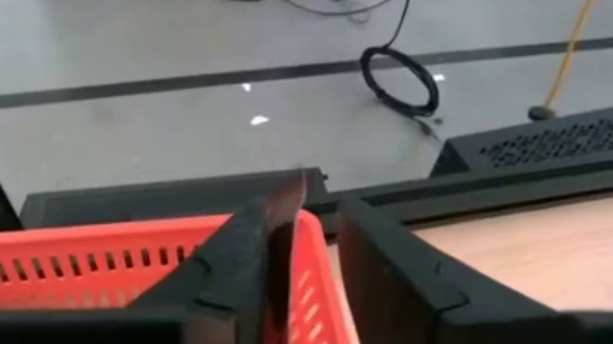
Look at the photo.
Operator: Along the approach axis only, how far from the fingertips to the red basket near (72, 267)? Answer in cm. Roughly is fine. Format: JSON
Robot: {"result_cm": 5}
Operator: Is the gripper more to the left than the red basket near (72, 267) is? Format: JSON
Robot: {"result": false}
